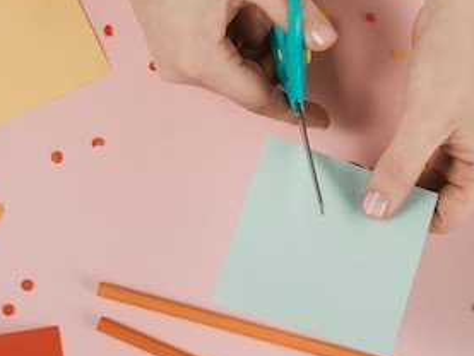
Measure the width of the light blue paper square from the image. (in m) about 0.095 metres
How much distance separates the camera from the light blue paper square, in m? about 0.772 metres
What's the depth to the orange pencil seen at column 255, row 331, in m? about 0.831 metres
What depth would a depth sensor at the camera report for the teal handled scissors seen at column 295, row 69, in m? about 0.775 metres
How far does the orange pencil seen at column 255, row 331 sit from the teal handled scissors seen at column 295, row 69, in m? about 0.149 metres
